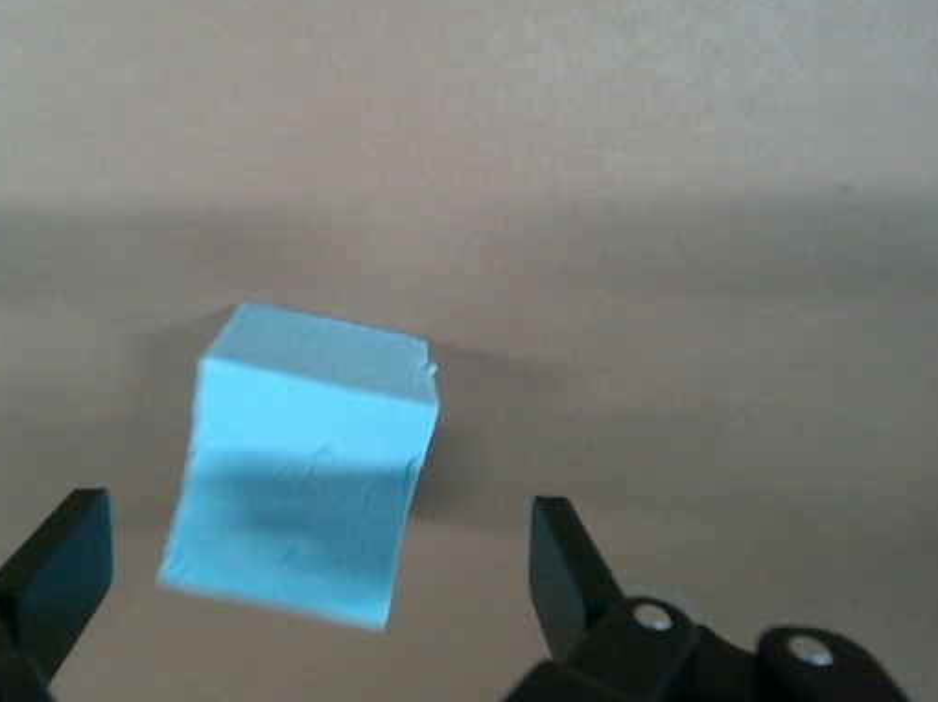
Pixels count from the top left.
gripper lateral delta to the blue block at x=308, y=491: left by 0.4 centimeters
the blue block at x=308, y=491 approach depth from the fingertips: 0.9 centimeters
